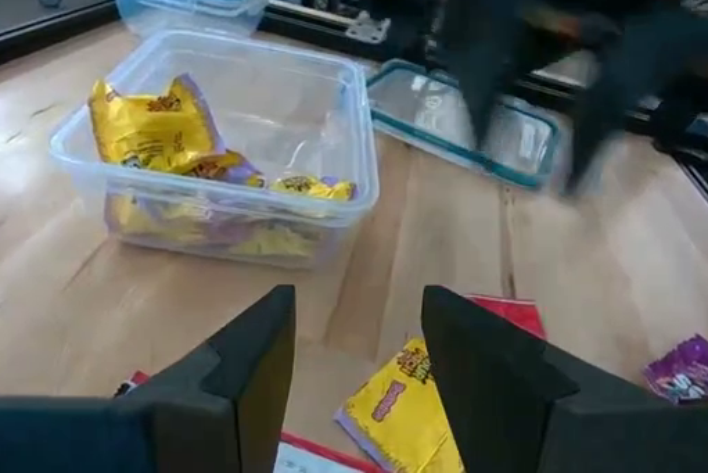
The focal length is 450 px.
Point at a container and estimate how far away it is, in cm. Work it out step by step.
Position in the image: (214, 2)
Edges: (117, 5), (266, 5)
Span in the image = 266 − 117 = 149 px
Physical span ≈ 18.3 cm
Distance = focal length × physical span ÷ span in the image = 450 × 18.3 ÷ 149 = 55.3 cm
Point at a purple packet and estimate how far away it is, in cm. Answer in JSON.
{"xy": [692, 376], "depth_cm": 26.7}
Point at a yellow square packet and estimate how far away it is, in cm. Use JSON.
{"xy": [392, 418], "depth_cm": 22.7}
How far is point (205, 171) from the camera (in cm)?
27.8
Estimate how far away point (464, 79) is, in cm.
19.8
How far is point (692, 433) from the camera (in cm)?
3.8
